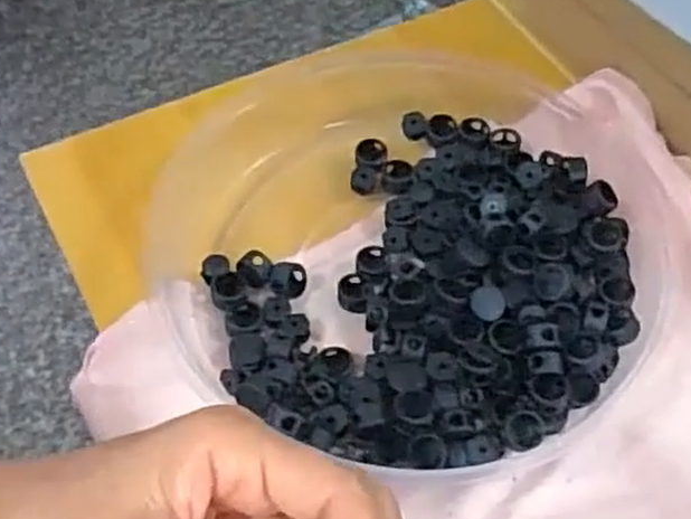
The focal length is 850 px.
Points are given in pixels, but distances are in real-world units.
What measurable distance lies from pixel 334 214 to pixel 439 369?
11.3 centimetres

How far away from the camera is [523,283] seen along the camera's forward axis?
386 millimetres

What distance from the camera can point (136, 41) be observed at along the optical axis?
4.346 ft

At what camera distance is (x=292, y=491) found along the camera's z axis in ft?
0.758

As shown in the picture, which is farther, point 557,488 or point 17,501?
point 557,488

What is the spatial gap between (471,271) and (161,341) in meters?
0.147

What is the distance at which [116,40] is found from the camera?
1.324 m

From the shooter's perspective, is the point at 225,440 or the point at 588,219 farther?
the point at 588,219

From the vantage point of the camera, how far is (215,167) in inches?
17.35

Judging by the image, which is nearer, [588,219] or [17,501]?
[17,501]

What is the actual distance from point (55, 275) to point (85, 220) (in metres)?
0.677

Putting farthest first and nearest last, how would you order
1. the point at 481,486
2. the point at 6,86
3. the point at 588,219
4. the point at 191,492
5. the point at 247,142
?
the point at 6,86 → the point at 247,142 → the point at 588,219 → the point at 481,486 → the point at 191,492

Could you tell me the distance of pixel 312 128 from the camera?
0.461 metres

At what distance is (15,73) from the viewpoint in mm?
1293

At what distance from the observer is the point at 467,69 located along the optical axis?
17.78 inches

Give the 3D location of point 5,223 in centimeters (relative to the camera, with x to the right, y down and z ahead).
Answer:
(-43.1, -4.4, 110.5)

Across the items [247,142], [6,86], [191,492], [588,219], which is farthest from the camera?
[6,86]

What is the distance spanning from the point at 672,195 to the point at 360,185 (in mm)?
159

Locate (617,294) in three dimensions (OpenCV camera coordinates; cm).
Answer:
(12.5, 1.6, 38.3)

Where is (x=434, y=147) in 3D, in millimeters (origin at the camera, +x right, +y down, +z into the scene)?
(48, -59, 455)

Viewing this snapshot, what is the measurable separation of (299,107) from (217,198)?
0.070 meters

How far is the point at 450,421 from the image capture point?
35.0cm

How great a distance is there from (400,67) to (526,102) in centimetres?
6.9
